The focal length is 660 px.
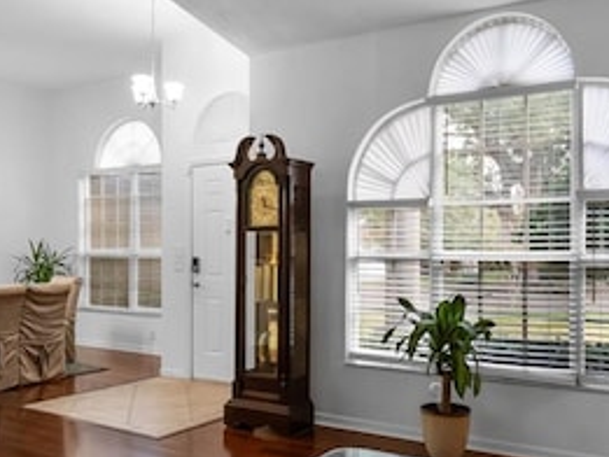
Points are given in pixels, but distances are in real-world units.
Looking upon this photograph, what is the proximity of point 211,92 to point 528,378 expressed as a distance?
4006 mm

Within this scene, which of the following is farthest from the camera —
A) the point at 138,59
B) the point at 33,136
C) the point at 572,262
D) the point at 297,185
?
the point at 33,136

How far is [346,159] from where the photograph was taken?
461 centimetres

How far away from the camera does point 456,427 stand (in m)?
3.72

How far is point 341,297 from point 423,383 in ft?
2.69

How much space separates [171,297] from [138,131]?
2.48 meters

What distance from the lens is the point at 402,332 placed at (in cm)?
443

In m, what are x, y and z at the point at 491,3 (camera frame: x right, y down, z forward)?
(1.13, -1.35, 4.00)

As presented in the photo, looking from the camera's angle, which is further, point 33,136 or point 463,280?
point 33,136

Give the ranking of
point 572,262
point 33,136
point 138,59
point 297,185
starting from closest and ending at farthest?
point 572,262, point 297,185, point 138,59, point 33,136

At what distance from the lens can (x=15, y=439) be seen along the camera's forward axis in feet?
14.2

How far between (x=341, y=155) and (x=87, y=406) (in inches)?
110

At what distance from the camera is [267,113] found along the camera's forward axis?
196 inches

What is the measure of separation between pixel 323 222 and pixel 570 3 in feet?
6.87

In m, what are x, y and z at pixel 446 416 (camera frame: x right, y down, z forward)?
(0.82, 1.09, 3.75)

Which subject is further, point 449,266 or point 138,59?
point 138,59

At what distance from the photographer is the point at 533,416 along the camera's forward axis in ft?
12.7

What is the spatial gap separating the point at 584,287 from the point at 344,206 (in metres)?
1.66

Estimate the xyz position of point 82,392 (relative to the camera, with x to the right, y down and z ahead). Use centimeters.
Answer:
(-190, 142, 570)

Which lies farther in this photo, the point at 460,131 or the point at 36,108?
the point at 36,108

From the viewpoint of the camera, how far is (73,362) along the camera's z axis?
708 cm

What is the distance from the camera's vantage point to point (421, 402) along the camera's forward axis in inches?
168

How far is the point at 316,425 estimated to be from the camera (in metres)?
4.61
